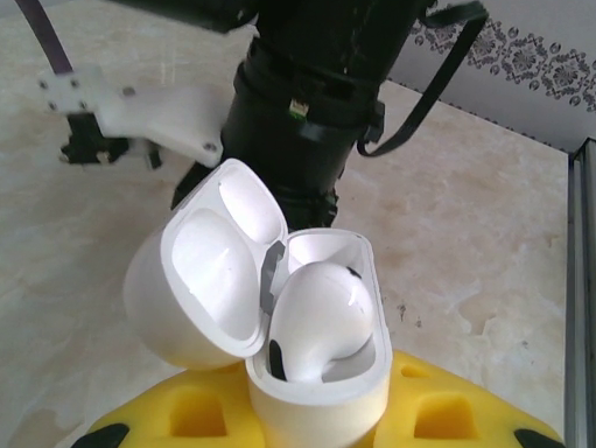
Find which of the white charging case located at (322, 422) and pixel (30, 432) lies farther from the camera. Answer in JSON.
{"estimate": "pixel (30, 432)"}

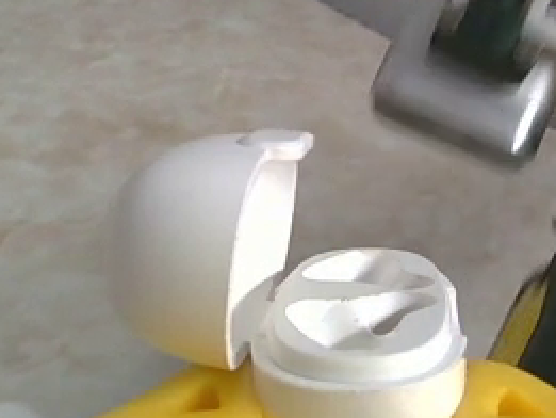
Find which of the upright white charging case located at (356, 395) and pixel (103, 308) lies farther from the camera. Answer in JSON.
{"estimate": "pixel (103, 308)"}

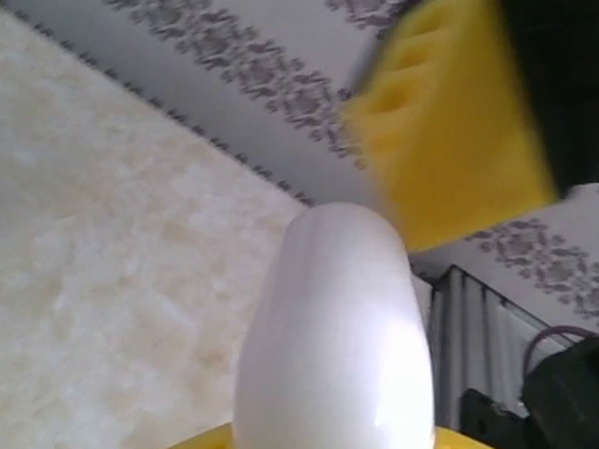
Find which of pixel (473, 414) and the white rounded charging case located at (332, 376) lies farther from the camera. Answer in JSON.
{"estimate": "pixel (473, 414)"}

